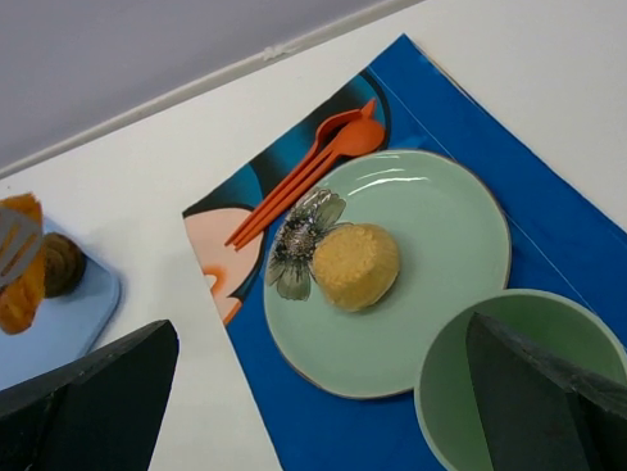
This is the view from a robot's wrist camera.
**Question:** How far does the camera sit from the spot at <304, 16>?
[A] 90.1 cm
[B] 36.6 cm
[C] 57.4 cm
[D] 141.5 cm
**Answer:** C

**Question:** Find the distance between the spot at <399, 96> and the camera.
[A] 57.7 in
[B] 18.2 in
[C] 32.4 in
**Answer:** B

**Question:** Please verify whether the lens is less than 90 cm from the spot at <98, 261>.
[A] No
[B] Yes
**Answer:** B

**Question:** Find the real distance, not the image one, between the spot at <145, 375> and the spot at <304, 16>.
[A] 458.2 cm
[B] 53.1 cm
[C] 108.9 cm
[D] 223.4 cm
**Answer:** B

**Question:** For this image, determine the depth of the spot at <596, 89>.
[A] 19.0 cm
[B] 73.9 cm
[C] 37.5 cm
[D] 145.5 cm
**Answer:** C

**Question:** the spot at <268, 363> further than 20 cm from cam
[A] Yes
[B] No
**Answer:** A

